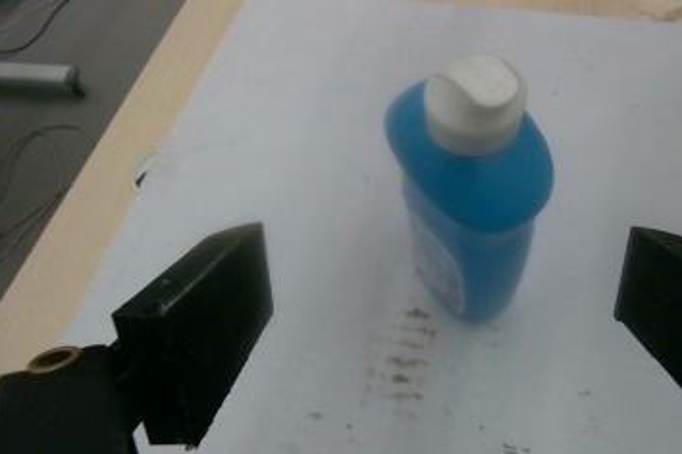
The real width of the white cap seen at <476, 93> is roughly 3 centimeters.
The camera sees the bottle seen at <465, 137> at a depth of 13 centimeters.
